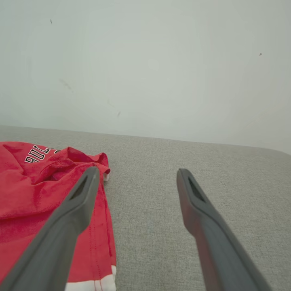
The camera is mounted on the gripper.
From the viewpoint of this shot, is the surface at (1, 116) under 30cm away? True or false?

false

Could you figure out which of the surface at (112, 118) and the surface at (105, 245) is farther away?

the surface at (112, 118)

Which object, the surface at (7, 69) or the surface at (212, 265), has more distance to the camera?

the surface at (7, 69)

How far is the surface at (71, 217) from me, looking through this camera, in cm?

8cm

Measure how far the surface at (112, 118) and the surface at (90, 127) are from each other. (Unit: cm)

8cm

Find the distance between the surface at (71, 217) and the surface at (105, 245). (Unit: cm)

13cm

